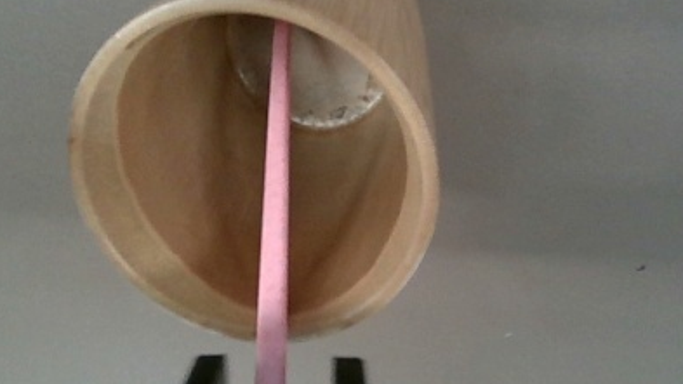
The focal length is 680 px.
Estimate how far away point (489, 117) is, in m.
0.264
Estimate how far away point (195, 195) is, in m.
0.185
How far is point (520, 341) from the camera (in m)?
0.308
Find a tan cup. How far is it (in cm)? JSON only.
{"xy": [167, 143], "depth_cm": 18.0}
